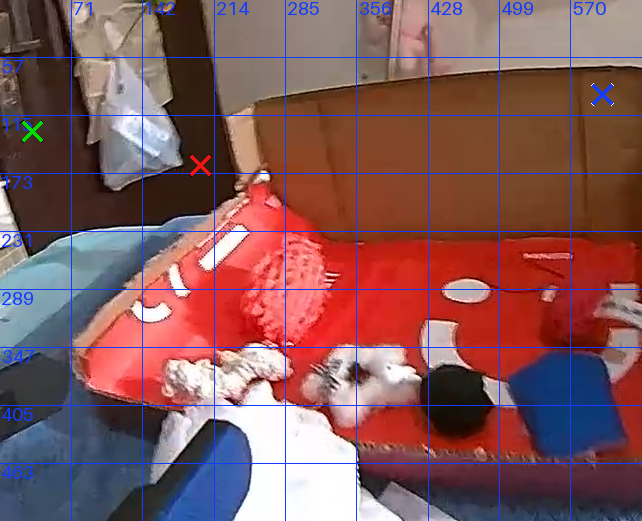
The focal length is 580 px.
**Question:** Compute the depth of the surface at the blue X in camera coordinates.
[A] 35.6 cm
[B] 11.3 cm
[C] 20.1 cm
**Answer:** A

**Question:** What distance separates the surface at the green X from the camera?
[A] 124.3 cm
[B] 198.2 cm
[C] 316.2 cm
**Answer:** A

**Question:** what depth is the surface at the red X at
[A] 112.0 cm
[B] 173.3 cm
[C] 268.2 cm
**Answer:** B

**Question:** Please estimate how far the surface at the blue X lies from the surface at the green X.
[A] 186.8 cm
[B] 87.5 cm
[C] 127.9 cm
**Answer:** C

